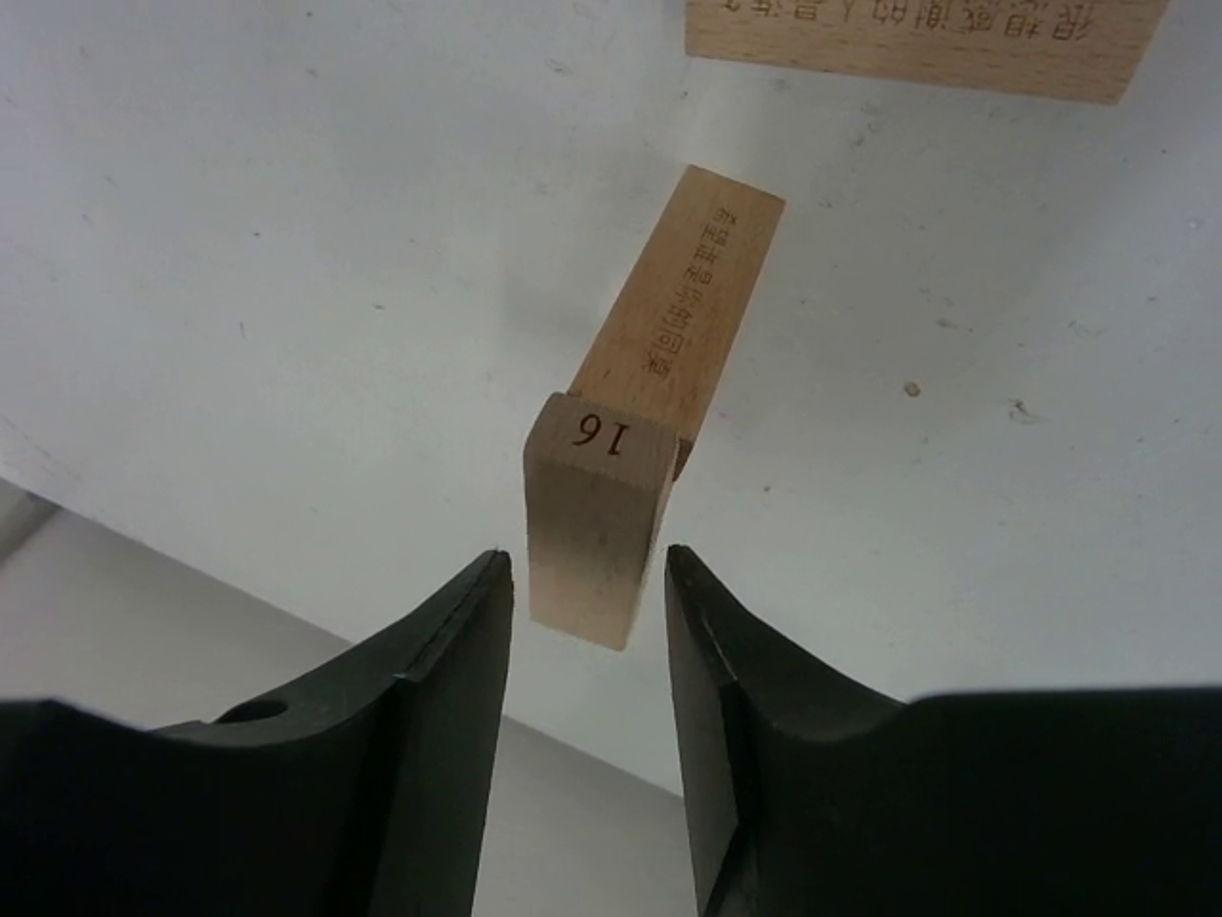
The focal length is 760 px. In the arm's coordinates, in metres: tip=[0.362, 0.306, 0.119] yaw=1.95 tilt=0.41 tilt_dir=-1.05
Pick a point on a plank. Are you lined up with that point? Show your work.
Plank: at (1079, 52)
Going straight down, the gripper lands at: (590, 557)
Offset right in the image ≈ 0.053 m
Offset up in the image ≈ 0.075 m
Image right, in the arm's axes = (cos(yaw), sin(yaw)) = (cos(1.95), sin(1.95)) = (-0.370, 0.929)
Image up, in the arm's axes = (-sin(yaw), cos(yaw)) = (-0.929, -0.370)
Move = offset right × image right + offset up × image up = 0.053 × (-0.370, 0.929) + 0.075 × (-0.929, -0.370) = (-0.089, 0.021) m
Target = tip + move = (0.362, 0.306) + (-0.089, 0.021) = (0.273, 0.327) m
Length of the move = √((-0.089)² + 0.021²) = 0.091 m
Lined up (within 0.02 m)? 0.091 ≥ 0.02, so no
